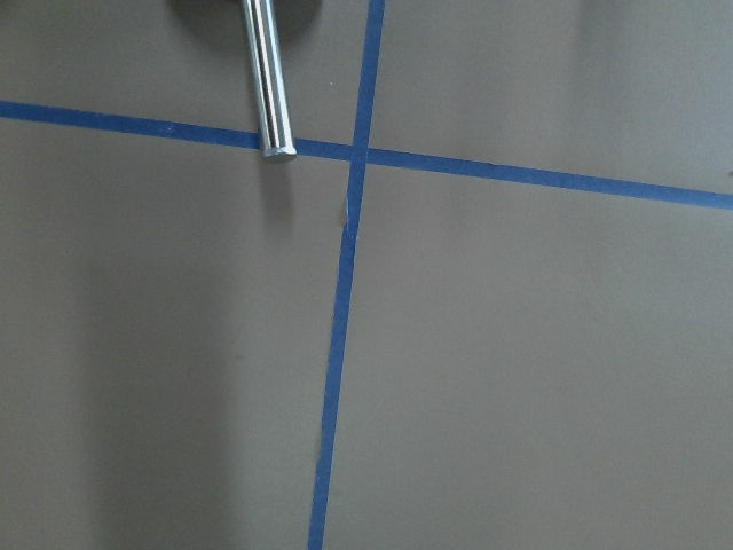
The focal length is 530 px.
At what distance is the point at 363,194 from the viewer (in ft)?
1.12

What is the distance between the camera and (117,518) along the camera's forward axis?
340mm

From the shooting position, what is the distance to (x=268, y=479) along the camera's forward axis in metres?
0.35

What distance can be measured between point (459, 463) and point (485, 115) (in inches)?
9.19

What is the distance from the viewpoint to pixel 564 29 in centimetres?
34.6

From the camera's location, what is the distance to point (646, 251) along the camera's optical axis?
363 millimetres

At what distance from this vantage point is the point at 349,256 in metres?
0.34

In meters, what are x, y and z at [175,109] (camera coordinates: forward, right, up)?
(0.325, -0.118, 0.101)

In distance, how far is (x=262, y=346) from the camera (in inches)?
13.44

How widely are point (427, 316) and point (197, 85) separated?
8.09 inches

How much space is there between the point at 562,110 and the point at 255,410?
0.924 ft

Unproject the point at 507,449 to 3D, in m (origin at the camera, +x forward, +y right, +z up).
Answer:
(0.364, 0.096, -0.121)

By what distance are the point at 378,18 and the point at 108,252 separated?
0.22m

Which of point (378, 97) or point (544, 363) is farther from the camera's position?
point (544, 363)

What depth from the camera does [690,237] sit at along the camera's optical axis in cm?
36.5

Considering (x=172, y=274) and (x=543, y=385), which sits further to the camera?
(x=543, y=385)

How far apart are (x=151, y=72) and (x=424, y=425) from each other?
11.15 inches

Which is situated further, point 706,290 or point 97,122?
point 706,290

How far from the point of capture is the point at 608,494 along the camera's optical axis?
1.227 feet

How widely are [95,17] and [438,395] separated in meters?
0.32

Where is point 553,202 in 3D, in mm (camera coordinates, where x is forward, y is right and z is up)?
(354, 124, 47)
